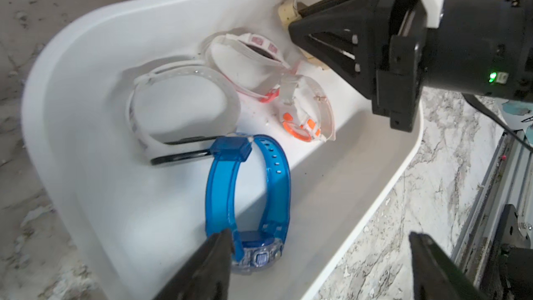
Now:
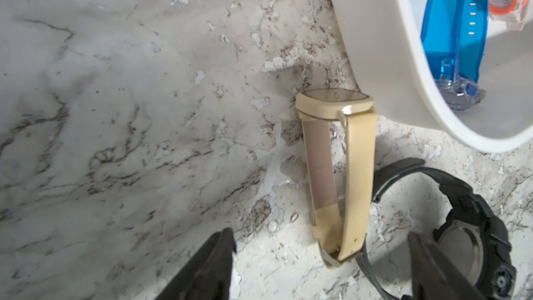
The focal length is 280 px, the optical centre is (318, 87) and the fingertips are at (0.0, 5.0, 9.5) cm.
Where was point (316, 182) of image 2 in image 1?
out of view
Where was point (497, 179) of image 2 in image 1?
[343, 283]
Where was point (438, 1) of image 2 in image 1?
[218, 176]
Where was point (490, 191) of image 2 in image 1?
out of view
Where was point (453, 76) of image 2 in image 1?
[240, 252]
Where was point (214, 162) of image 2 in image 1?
out of view
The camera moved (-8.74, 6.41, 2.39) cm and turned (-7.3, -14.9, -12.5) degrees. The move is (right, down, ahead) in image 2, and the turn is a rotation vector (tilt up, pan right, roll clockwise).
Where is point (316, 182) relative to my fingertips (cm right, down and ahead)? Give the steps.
Same point in image 1: out of view, so can't triangulate
Estimated depth ≈ 14.2 cm
Right of the camera ≈ -0.1 cm
Down from the camera ≈ 4.5 cm
From the fingertips = (right, down, depth) - fingertips = (-0.1, 4.5, 14.2) - (0.0, 5.0, 9.5) = (-0.1, -0.5, 4.7) cm
Between the fingers? no
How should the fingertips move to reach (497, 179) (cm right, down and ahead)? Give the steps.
Same point in image 1: (343, 283)
Lens distortion: small
Without the rotation = (343, 283) rotated by (7.3, 14.9, 12.5) degrees = (376, 248)
Parallax in x = 376 - 497 = -121 px
Pixels from centre = 376 - 318 = 58 px
Depth = (focal length * move right - pixels from centre * move ahead) / parallax = (280 * (-8.74) - 58 * 2.39) / (-121) = (-2447.2 - 138.62) / (-121) = -2585.82 / (-121) = 21.4 cm
Right of the camera ≈ 13.7 cm
Down from the camera ≈ 6.5 cm
From the fingertips = (right, down, depth) - fingertips = (13.7, 6.5, 21.4) - (0.0, 5.0, 9.5) = (13.7, 1.5, 11.9) cm
Between the fingers? no
